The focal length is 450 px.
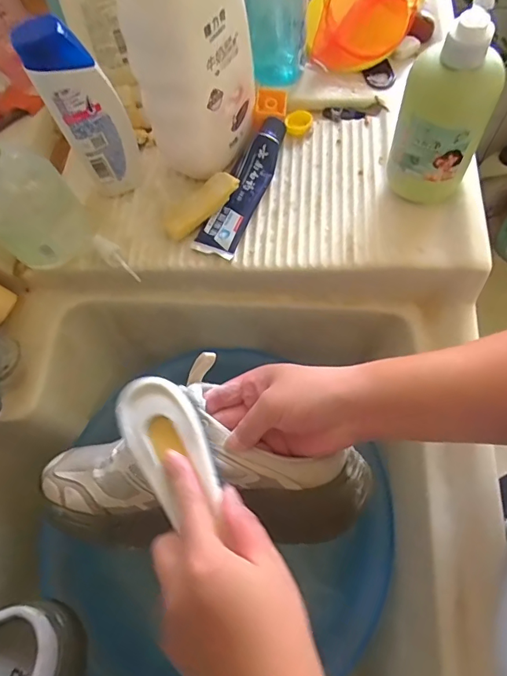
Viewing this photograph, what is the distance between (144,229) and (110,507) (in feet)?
0.868

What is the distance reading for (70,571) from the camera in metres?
0.475

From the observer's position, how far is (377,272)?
1.379ft

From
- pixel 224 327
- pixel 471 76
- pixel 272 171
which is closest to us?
pixel 471 76

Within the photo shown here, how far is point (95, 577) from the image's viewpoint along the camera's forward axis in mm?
480

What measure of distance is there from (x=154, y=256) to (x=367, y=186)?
0.224 metres

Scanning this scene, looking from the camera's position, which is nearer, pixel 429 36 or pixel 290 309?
pixel 290 309

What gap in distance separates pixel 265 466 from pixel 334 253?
20.8 cm

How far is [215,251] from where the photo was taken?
434mm

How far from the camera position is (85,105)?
393mm

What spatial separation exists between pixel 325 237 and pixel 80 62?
255 millimetres

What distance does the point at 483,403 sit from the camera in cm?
29.2

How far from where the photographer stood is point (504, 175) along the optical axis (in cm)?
138.0

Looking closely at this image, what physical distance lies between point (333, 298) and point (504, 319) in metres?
1.339

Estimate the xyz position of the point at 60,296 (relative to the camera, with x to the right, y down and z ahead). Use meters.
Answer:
(-0.208, -0.045, 0.487)

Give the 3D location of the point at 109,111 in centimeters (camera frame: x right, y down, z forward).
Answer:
(-13.1, -20.6, 41.1)

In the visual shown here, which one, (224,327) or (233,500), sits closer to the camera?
(233,500)

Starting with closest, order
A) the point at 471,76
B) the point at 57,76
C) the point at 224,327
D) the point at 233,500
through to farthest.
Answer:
the point at 233,500
the point at 471,76
the point at 57,76
the point at 224,327

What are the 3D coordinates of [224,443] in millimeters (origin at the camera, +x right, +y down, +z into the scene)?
(-22, 79, 338)

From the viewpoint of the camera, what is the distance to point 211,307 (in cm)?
47.6

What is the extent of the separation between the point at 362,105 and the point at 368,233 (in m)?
0.177

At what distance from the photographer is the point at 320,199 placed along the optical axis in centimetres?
45.2

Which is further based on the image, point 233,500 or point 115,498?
point 115,498
